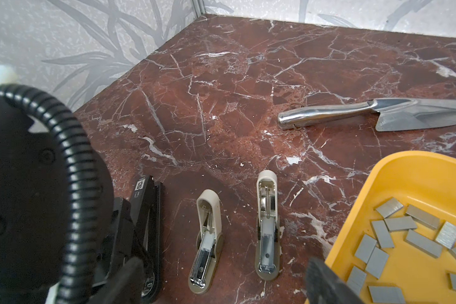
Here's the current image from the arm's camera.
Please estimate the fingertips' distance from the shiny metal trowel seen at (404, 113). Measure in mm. 340
